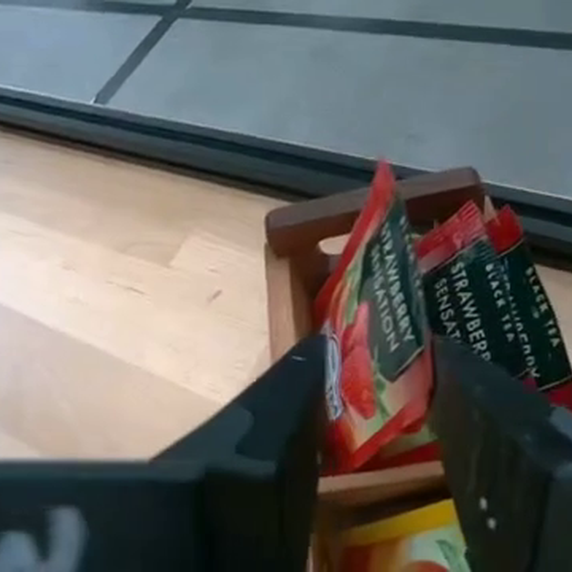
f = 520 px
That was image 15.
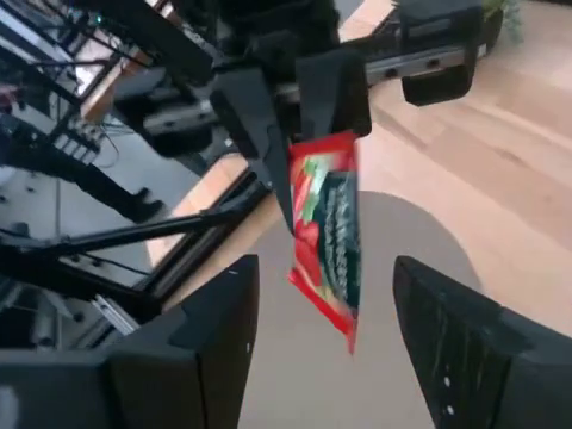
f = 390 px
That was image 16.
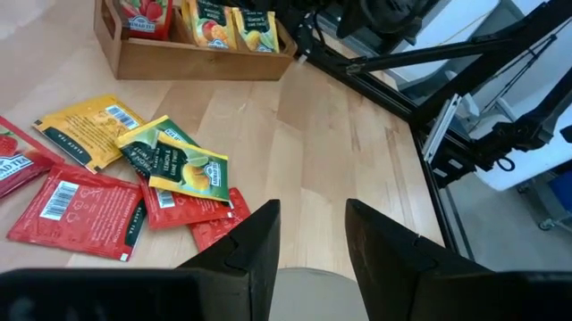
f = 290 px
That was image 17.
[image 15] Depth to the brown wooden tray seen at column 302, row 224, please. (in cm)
16.3 centimetres
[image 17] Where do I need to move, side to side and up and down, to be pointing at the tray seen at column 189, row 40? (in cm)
13.2 centimetres to the left, then 7.7 centimetres up
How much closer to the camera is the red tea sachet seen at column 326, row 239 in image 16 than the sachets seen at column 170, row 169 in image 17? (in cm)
13.3 centimetres
